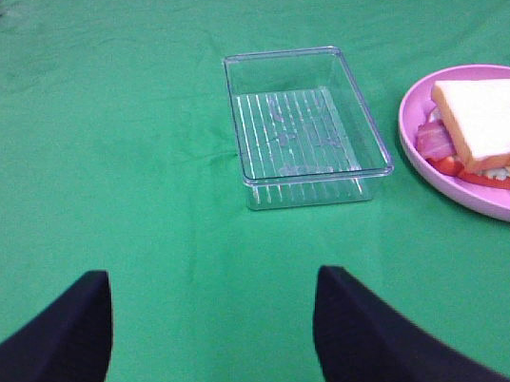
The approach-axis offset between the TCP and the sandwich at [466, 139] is 30.5 cm.
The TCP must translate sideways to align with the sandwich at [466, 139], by 23.5 cm right.
